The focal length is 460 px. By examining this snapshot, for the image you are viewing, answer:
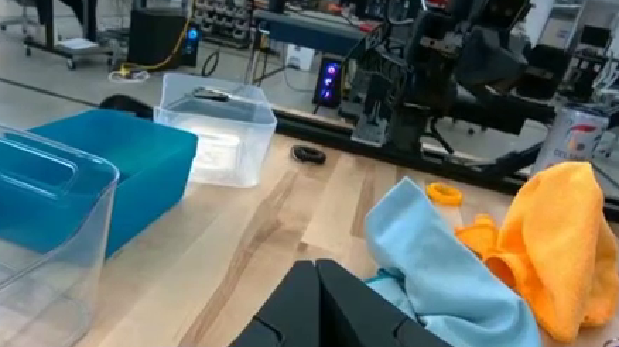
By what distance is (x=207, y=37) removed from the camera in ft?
16.366

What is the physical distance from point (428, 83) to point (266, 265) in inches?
16.05

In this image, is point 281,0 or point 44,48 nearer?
point 281,0

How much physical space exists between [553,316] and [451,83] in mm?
384

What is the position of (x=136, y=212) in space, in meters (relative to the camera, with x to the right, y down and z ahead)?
(-0.147, 0.033, 0.376)

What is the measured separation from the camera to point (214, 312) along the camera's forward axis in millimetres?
326

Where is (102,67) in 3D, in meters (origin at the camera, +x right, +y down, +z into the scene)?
(-1.952, -1.004, 4.215)

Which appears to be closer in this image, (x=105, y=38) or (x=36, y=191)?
(x=36, y=191)

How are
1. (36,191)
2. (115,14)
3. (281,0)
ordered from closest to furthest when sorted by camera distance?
(36,191)
(281,0)
(115,14)

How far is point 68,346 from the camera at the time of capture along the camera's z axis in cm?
26.5

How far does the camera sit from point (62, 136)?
17.19 inches

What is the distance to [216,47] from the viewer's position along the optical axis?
5069 millimetres

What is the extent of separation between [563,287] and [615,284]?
5.33 inches

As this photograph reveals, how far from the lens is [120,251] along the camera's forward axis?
36.7cm

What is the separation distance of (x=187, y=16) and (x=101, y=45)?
865mm

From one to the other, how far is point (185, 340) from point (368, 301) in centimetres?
24.6

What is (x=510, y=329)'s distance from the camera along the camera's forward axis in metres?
0.326

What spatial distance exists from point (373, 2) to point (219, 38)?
4.083 metres

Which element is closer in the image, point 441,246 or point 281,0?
point 441,246

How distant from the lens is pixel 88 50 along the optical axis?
13.454 ft

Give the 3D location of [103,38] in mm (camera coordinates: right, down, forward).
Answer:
(-2032, -1331, 4430)

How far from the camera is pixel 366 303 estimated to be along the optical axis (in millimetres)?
81

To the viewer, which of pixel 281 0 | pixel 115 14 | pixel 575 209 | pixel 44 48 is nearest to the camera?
pixel 575 209
